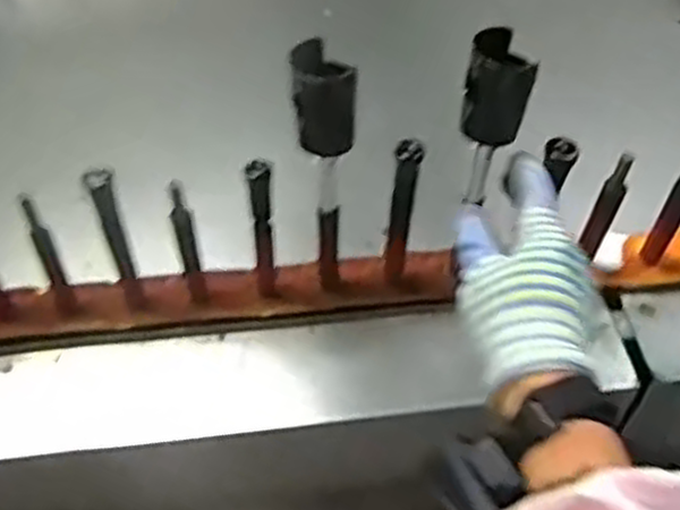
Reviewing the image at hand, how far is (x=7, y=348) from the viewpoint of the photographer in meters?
0.638

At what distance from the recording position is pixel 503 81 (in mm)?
504

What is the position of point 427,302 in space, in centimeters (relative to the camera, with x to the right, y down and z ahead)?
(6.7, 3.5, 66.7)

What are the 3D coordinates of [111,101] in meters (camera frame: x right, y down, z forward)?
(-0.313, -0.211, 1.102)

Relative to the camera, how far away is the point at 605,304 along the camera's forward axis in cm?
67.9

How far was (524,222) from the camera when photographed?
49.8 cm

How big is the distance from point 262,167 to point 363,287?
6.20 inches

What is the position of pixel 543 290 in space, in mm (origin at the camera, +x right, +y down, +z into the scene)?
(112, 18, 476)

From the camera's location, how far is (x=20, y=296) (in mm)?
644

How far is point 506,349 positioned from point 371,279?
21.2 cm

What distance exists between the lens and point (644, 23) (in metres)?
0.929

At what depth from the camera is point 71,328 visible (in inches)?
25.10

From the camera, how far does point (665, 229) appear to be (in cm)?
66.1

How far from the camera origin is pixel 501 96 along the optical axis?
51.0 centimetres
